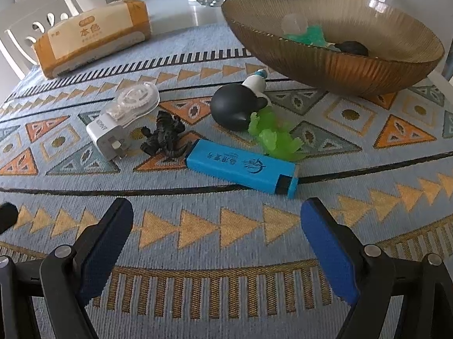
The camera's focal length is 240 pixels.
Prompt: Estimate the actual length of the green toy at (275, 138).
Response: Somewhere around 0.049 m.

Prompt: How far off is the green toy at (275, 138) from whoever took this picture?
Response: I'd say 0.164 m.

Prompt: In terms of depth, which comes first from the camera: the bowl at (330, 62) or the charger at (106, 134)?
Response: The bowl is closest.

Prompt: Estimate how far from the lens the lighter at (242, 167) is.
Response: Maybe 0.159 m.

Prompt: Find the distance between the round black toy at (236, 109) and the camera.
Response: Approximately 0.180 m.

